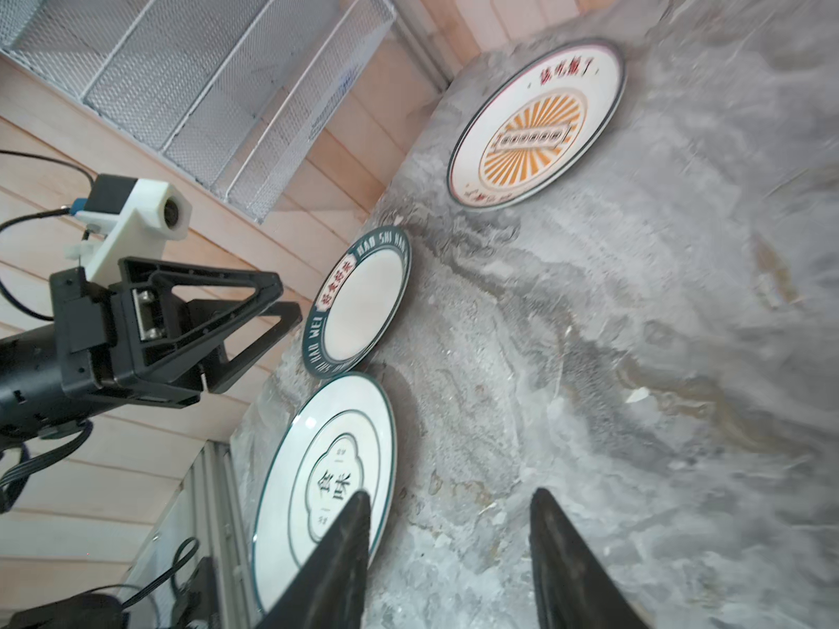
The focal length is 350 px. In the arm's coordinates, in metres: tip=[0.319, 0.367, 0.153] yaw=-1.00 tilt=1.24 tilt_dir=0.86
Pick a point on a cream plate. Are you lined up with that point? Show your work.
Cream plate: pixel (541, 121)
Going straight down, the gripper lands at: (615, 551)
Error right in the image ≈ 0.035 m (measured in the arm's xy plane; from this camera angle, the point appears left of the landing spot)
Error up in the image ≈ 0.362 m
Image right, in the arm's axes = (cos(yaw), sin(yaw)) = (cos(-1.00), sin(-1.00)) = (0.540, -0.841)
Image up, in the arm's axes = (-sin(yaw), cos(yaw)) = (0.841, 0.540)
Move = error right × image right + error up × image up = 0.035 × (0.540, -0.841) + 0.362 × (0.841, 0.540) = (0.323, 0.166) m
Goal = tip + move = (0.319, 0.367) + (0.323, 0.166) = (0.642, 0.533) m
Distance to move = √(0.323² + 0.166²) = 0.363 m
Lined up (within 0.02 m)? 0.363 ≥ 0.02, so no
